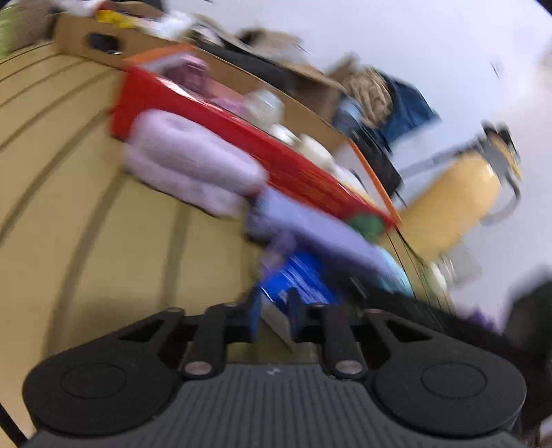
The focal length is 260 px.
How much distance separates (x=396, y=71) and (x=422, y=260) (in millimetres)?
811

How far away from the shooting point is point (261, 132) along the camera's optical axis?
20.2 centimetres

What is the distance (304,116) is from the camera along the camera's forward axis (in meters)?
0.403

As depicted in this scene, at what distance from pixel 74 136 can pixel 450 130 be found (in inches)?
56.17

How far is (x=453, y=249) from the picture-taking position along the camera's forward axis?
1.221 ft

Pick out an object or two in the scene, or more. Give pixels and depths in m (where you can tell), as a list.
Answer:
- brown cardboard box [86,38]
- yellow thermos [455,207]: 0.407 m
- pack [300,279]: 0.187 m

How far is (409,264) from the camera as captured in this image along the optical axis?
0.418 meters

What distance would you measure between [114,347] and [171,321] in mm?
25

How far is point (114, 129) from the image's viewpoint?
0.611 ft

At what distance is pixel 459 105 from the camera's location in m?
0.914

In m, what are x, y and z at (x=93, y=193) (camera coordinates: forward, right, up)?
(0.148, -0.128, 0.026)

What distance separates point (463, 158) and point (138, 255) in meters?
0.571

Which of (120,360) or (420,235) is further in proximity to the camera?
(420,235)

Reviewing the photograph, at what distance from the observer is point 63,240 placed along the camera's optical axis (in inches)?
4.54

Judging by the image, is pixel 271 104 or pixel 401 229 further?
pixel 401 229

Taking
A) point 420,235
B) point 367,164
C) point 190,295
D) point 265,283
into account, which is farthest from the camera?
point 420,235

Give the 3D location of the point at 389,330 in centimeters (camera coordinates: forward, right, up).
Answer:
(7.6, 3.8, -3.4)

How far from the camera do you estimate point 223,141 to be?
0.185 m
